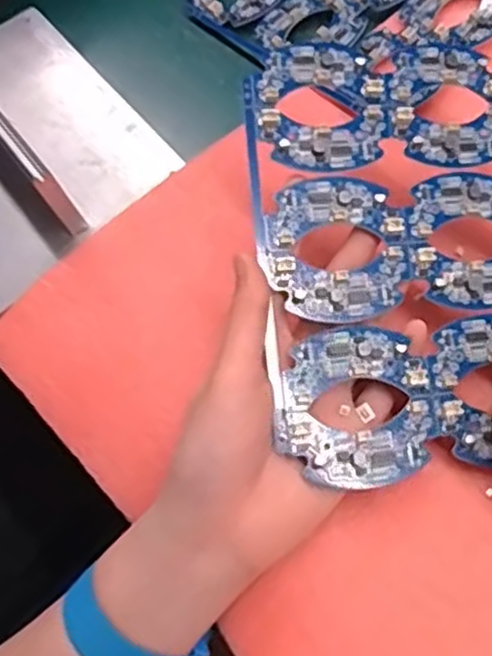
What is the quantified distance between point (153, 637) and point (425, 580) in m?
0.112

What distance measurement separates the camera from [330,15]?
443 mm

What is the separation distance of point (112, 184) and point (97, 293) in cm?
7.5

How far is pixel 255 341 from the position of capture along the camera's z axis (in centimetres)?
29.6

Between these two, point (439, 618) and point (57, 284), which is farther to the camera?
point (57, 284)

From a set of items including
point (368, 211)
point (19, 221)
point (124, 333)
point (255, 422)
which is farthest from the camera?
point (19, 221)

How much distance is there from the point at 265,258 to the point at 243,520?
0.108 meters

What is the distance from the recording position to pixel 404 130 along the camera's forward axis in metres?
0.331

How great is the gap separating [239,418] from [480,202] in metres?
0.155

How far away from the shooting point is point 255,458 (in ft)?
0.954

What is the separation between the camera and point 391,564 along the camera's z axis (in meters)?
0.307

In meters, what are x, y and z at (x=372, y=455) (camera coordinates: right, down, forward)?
(0.053, 0.052, 0.300)

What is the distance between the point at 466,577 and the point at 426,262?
0.135 meters

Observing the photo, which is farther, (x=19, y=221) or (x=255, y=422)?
(x=19, y=221)

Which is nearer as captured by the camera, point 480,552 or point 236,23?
point 480,552

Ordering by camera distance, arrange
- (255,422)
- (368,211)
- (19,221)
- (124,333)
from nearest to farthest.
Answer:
(255,422), (368,211), (124,333), (19,221)

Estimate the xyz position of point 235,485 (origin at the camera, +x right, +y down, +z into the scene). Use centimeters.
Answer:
(-0.3, 6.1, 29.1)

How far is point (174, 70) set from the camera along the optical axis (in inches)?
18.22

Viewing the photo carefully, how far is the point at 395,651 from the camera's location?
0.296 meters

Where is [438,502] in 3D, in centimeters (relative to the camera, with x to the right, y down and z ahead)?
(8.4, 7.5, 31.0)

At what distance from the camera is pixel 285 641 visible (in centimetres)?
30.8

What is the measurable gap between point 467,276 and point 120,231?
0.186 meters

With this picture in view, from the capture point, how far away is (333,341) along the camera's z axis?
31.1cm
